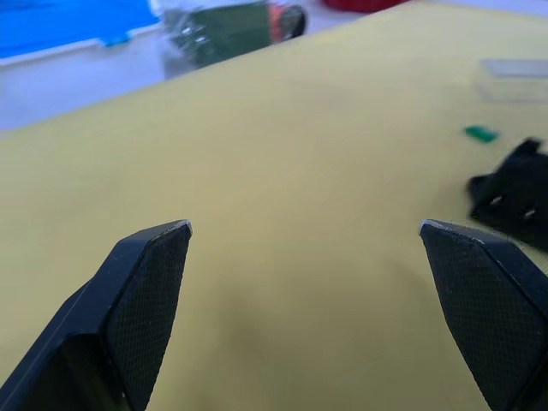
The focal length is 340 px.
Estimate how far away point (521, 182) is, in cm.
15.8
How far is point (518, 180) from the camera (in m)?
0.16
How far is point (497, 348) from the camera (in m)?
0.07
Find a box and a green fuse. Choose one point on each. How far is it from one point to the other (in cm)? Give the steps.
Box: pixel (511, 199), depth ~ 16.1 cm
Green fuse: pixel (480, 132), depth ~ 23.8 cm
Difference across the image ~ 5.9 cm
Depth difference = 23.8 - 16.1 = 7.7 cm
Total distance = sqrt(difference across the image**2 + depth difference**2) = sqrt(5.9**2 + 7.7**2) = 9.7 cm
